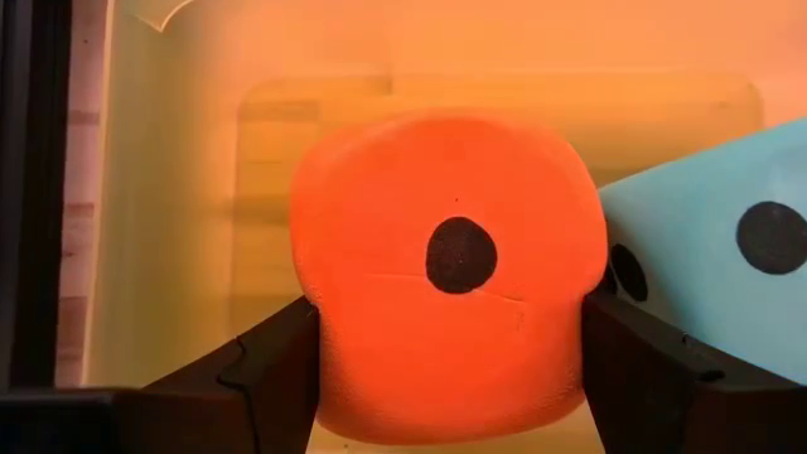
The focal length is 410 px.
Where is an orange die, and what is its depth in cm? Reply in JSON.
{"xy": [448, 270], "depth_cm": 8.7}
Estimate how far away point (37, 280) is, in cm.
18.0
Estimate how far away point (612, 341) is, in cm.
7.9
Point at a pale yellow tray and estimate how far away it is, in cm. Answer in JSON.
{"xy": [165, 189], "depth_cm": 18.2}
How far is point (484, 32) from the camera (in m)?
0.181
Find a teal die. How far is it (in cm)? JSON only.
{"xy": [719, 278], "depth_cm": 8.9}
